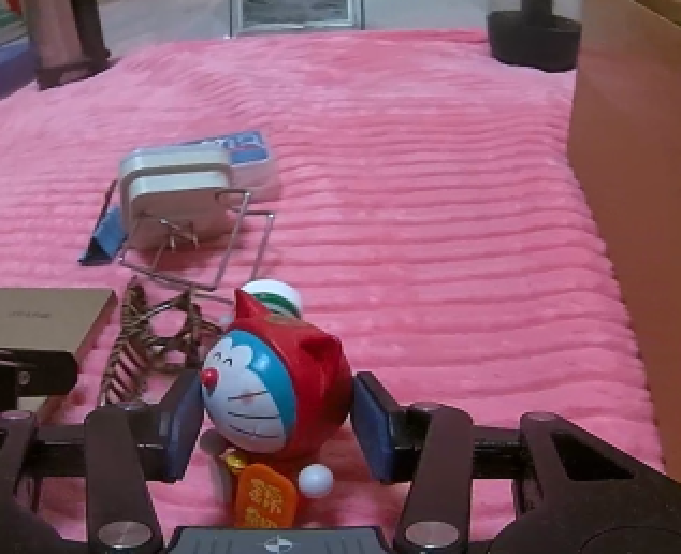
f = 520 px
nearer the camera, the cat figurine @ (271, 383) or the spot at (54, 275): the cat figurine @ (271, 383)
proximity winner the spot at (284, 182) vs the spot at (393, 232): the spot at (393, 232)
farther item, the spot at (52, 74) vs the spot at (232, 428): the spot at (52, 74)
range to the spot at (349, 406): 13 cm
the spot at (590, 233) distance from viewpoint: 27 cm
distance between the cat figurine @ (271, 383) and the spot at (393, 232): 18 cm
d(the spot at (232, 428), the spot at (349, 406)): 3 cm
